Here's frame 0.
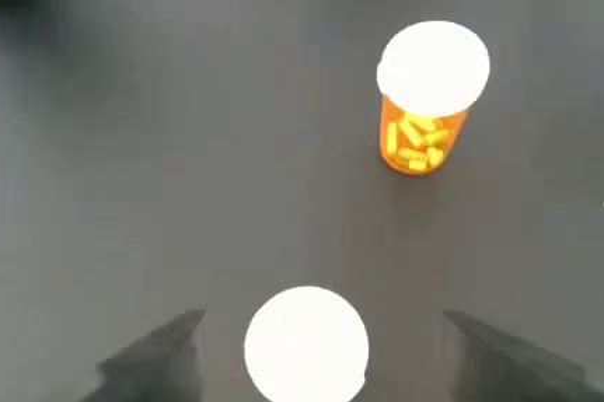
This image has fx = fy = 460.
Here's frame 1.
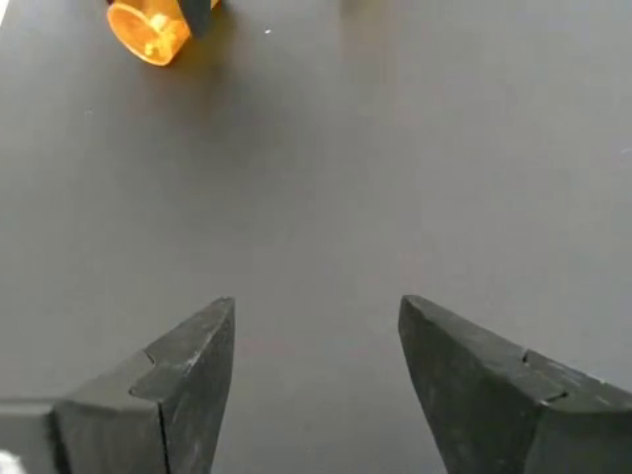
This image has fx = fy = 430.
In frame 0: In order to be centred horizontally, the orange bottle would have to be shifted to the left.
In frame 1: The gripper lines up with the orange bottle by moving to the left.
